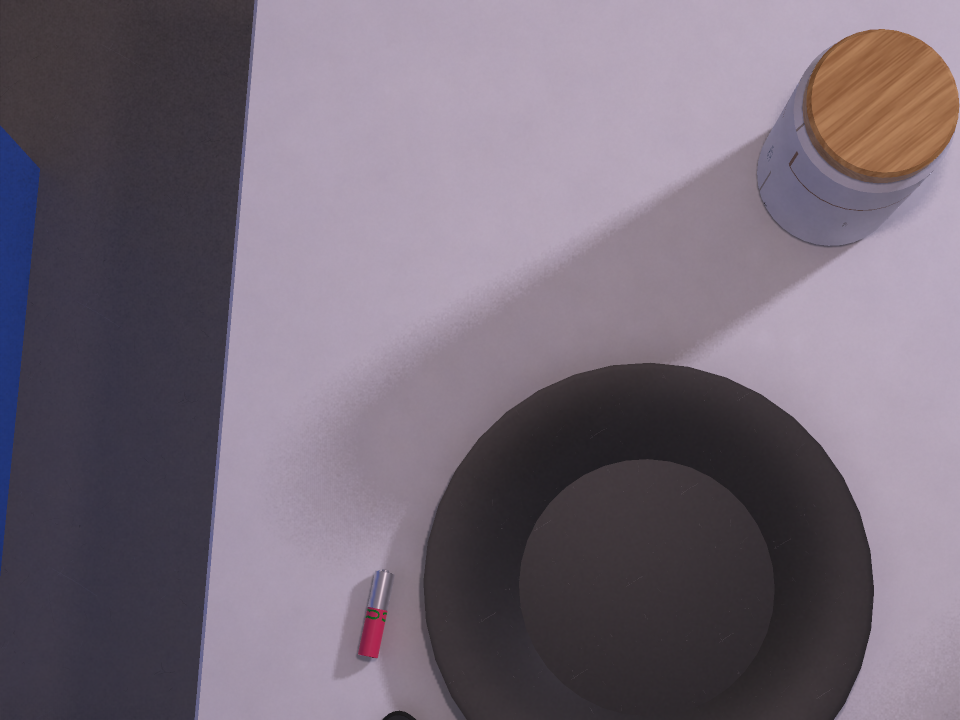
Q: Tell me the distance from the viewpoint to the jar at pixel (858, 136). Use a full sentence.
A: Looking through the camera, the jar at pixel (858, 136) is about 921 millimeters away.
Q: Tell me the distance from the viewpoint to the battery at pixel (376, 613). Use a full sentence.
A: Looking through the camera, the battery at pixel (376, 613) is about 1029 millimeters away.
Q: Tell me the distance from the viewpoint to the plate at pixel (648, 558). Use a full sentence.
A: Looking through the camera, the plate at pixel (648, 558) is about 1039 millimeters away.
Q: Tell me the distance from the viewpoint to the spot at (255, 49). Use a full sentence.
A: Looking through the camera, the spot at (255, 49) is about 1081 millimeters away.
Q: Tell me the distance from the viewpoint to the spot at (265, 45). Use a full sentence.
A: Looking through the camera, the spot at (265, 45) is about 1082 millimeters away.
